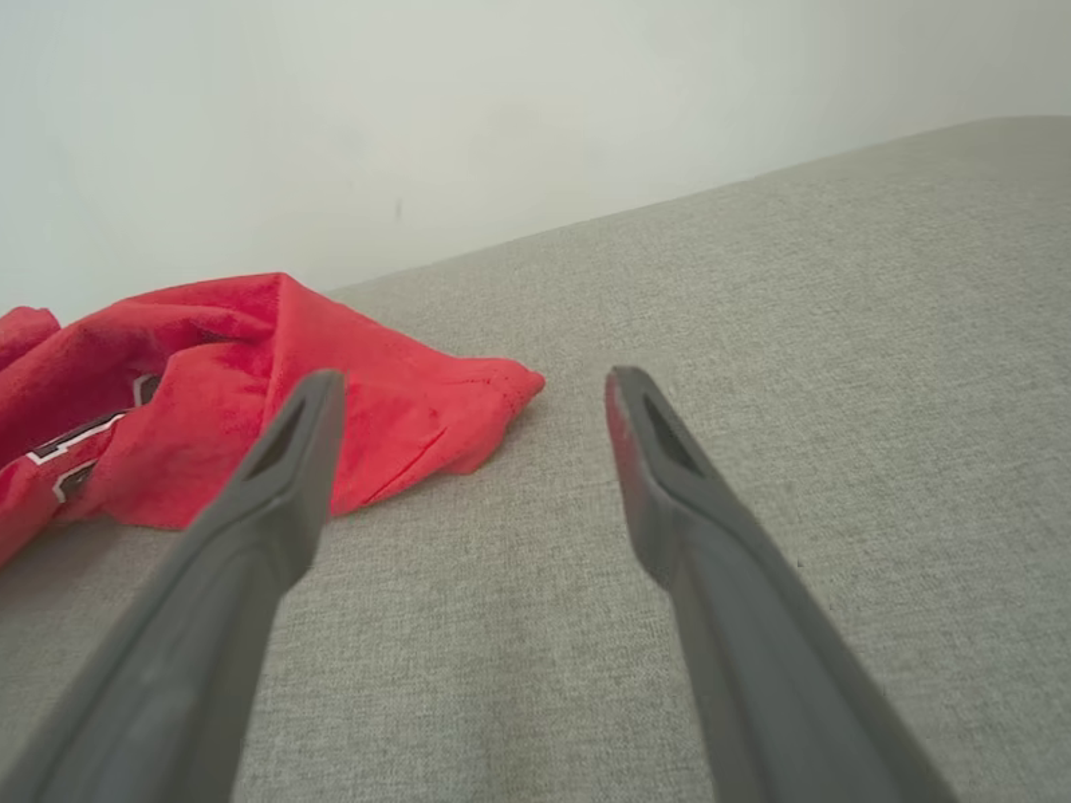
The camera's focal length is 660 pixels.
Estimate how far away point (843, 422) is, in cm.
21.5
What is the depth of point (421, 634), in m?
0.194
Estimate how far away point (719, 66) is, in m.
0.527
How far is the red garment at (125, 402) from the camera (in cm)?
25.5
